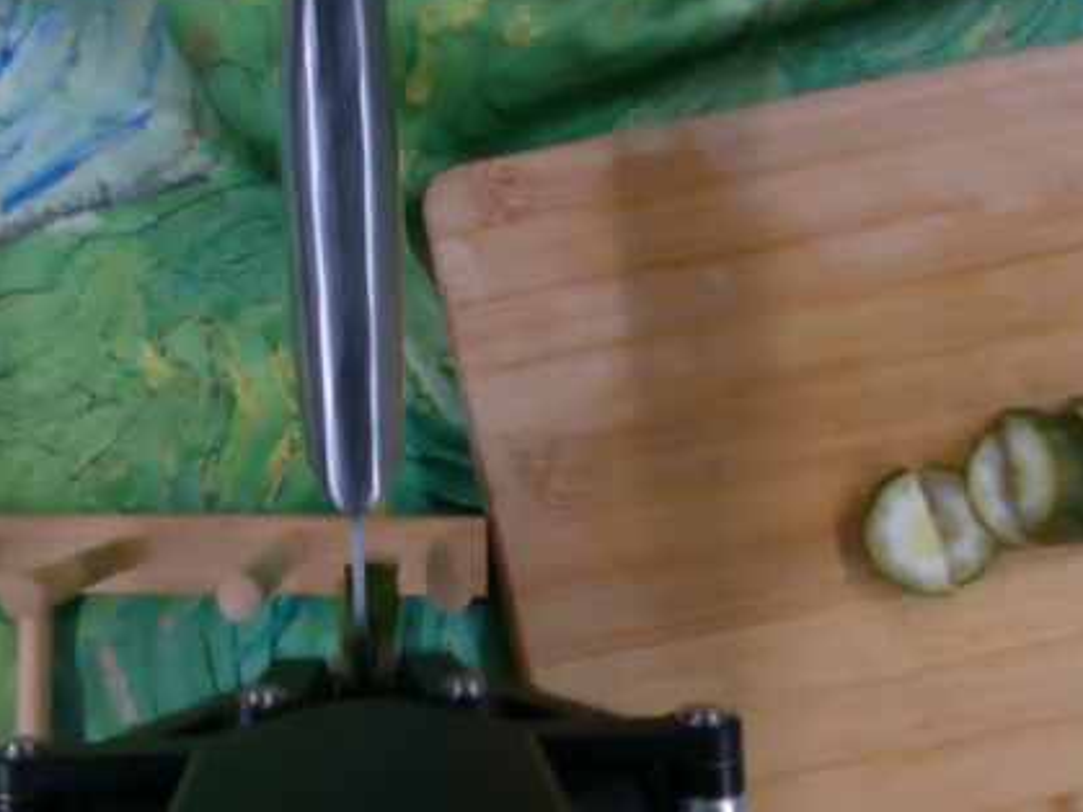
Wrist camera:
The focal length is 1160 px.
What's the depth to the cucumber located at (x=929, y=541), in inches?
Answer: Around 12.2 inches.
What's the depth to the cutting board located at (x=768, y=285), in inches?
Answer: Around 12.6 inches.
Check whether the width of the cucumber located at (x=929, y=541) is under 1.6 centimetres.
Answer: No.
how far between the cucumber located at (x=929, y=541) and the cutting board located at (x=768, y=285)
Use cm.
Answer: Around 7.9 centimetres.
